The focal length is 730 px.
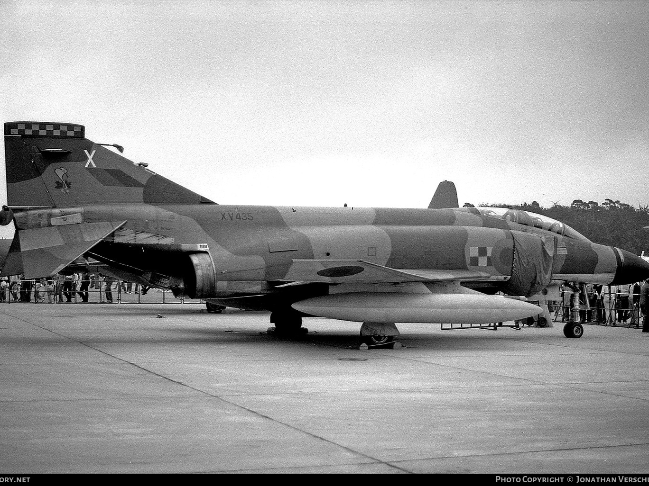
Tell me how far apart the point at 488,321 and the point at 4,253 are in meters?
30.6

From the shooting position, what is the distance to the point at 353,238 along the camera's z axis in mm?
14878

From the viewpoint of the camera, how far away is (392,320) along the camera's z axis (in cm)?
1305

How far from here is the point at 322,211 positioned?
15367mm

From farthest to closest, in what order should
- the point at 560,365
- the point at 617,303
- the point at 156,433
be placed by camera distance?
the point at 617,303 → the point at 560,365 → the point at 156,433

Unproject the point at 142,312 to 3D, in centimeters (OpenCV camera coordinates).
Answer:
(-625, 240, 2498)

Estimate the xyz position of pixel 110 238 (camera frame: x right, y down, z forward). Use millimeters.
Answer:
(-4010, -84, 13651)

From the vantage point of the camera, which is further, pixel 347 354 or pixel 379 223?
pixel 379 223

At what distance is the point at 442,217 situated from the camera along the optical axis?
52.5ft

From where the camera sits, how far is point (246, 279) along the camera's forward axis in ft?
45.7

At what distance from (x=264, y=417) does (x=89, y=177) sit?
8.60 metres

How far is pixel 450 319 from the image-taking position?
1329cm

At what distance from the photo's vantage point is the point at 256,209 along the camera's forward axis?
49.2ft

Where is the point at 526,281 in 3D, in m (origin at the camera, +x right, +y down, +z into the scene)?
(4.41, 0.83, 15.89)

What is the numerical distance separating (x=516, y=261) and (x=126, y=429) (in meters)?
11.3

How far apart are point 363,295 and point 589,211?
175 feet

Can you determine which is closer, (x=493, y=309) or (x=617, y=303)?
(x=493, y=309)

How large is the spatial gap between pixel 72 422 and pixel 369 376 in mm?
4308

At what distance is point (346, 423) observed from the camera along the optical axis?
654 centimetres

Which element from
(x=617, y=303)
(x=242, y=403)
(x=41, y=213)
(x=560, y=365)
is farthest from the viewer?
(x=617, y=303)

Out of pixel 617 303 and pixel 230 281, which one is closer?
pixel 230 281

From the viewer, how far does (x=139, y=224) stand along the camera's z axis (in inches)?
545

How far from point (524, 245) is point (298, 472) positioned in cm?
1206
